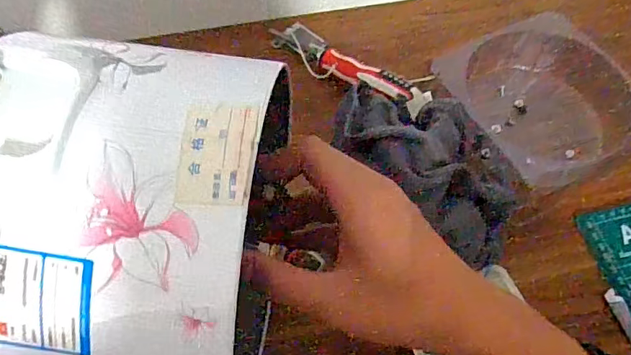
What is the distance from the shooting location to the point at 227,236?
185 millimetres

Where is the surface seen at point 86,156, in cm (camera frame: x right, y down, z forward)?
(-9.1, -0.8, 18.9)

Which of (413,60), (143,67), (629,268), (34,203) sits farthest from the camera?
(413,60)

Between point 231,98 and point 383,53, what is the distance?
336 mm

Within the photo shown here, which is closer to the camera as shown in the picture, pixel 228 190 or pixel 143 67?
pixel 228 190

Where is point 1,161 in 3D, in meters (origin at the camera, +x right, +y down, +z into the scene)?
(-0.120, -0.006, 0.181)

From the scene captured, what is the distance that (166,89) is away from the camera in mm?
211

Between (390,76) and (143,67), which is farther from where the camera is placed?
(390,76)

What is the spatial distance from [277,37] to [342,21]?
3.10 inches

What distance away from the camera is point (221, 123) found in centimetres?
19.9

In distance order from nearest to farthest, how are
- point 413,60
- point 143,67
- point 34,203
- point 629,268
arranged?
1. point 34,203
2. point 143,67
3. point 629,268
4. point 413,60

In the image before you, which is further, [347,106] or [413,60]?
[413,60]

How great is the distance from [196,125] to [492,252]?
26.7 cm

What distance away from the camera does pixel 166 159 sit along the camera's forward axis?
0.626 feet

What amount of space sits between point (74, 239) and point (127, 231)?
2.1cm

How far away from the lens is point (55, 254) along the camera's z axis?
0.18 meters

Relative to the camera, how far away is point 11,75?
20.7 cm

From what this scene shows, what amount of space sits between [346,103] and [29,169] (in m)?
0.27

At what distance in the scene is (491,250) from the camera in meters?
0.37

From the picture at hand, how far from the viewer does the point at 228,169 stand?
0.622 ft

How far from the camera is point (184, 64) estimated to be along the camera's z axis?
0.747ft

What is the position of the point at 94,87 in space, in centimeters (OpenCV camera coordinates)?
(-9.6, -3.9, 20.6)
